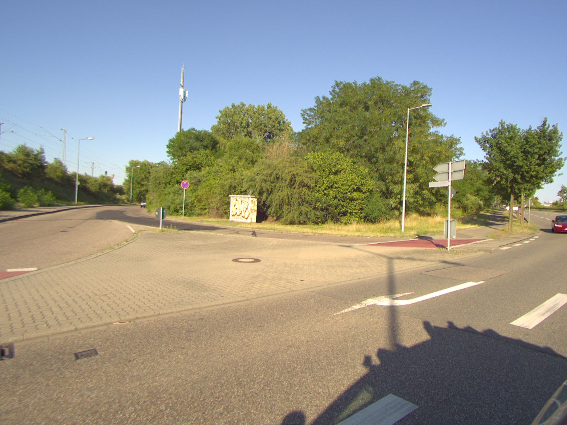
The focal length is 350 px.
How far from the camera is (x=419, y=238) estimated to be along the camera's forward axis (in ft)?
66.1

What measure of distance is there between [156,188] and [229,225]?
18.7m

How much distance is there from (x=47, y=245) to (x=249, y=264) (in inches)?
255

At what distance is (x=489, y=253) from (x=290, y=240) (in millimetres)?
7691

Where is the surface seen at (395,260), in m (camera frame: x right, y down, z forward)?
(3.28, 1.34, 10.24)

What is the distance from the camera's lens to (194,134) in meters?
41.6

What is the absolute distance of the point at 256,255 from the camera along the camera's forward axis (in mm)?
10144

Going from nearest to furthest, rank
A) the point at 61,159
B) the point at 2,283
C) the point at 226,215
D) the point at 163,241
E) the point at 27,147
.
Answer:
the point at 2,283
the point at 163,241
the point at 226,215
the point at 27,147
the point at 61,159

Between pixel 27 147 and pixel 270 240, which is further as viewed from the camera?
pixel 27 147

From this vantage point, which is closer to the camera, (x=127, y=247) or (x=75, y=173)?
(x=127, y=247)

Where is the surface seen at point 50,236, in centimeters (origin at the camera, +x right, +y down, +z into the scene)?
(-837, 82, 1285)

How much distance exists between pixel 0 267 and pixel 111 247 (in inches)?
140

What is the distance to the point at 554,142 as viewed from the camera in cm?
2356

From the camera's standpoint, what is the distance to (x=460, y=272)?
853 centimetres

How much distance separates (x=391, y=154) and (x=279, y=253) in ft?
74.3

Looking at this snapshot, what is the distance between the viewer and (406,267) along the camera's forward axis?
29.8 feet

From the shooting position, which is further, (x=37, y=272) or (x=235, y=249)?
(x=235, y=249)

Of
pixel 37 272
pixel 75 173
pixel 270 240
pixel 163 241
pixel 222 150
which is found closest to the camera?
pixel 37 272

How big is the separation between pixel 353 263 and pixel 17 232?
490 inches

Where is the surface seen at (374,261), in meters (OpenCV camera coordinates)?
(2.57, 1.33, 9.83)

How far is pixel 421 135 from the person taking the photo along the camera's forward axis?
33.3 m

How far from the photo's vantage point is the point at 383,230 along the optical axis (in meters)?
23.8

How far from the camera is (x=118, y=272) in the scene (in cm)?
740
